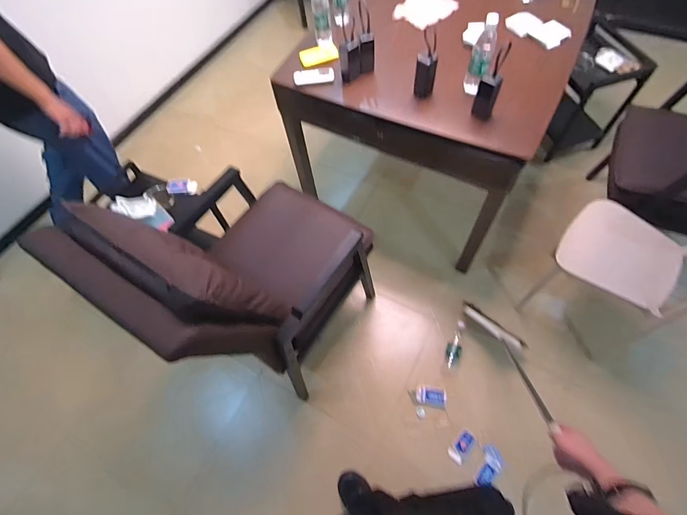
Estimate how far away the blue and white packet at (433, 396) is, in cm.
154.6
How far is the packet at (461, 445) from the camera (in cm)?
146.4
